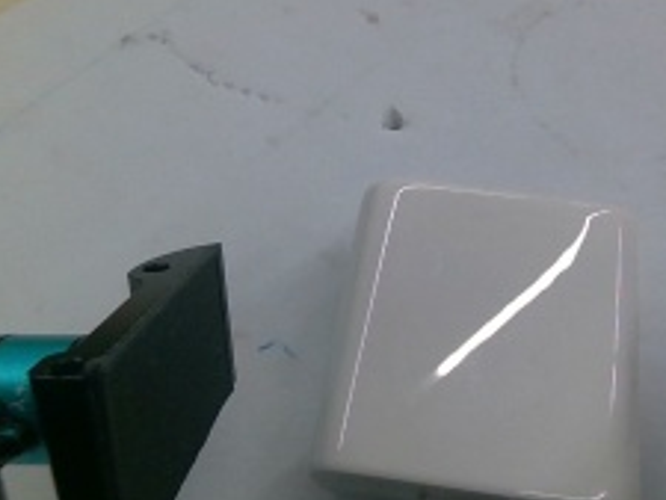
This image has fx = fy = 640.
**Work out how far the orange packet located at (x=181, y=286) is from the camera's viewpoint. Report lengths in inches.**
I don't see an orange packet.

**Tell me the distance from the viewpoint to pixel (x=611, y=421). Report lengths in inches.**
3.3 in, roughly.

**So which is further, pixel (x=475, y=184) or the small glossy white plug adapter located at (x=483, y=350)?**
Pixel (x=475, y=184) is farther.

**Estimate depth: pixel (x=543, y=164). Report lengths in inches.**
5.4 in or so.

